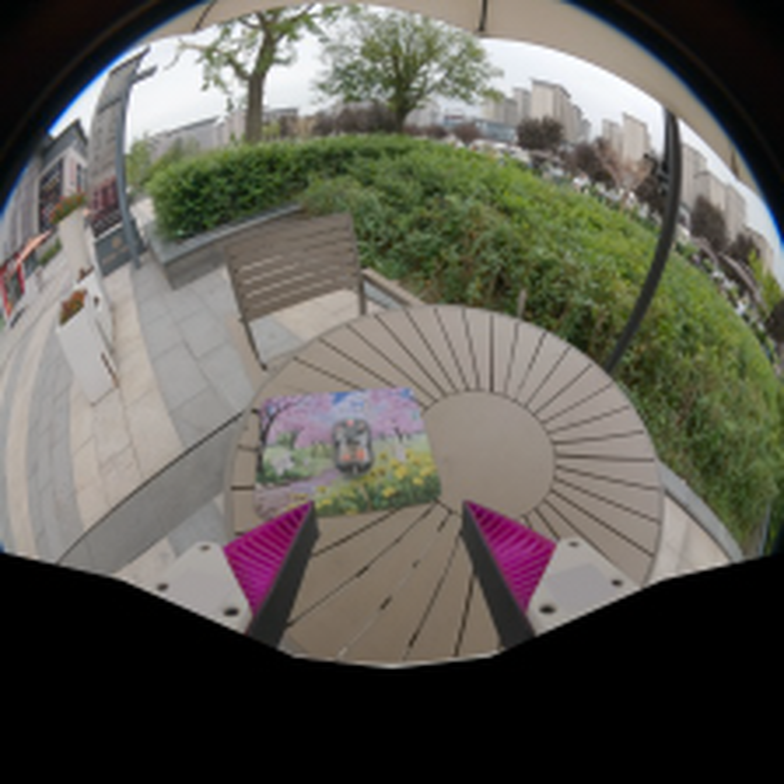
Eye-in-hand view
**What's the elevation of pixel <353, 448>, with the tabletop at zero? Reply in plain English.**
It's 25 mm up.

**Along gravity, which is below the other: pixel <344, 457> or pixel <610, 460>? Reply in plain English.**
Pixel <610, 460> is lower.

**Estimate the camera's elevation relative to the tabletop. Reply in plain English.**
It's 409 mm up.

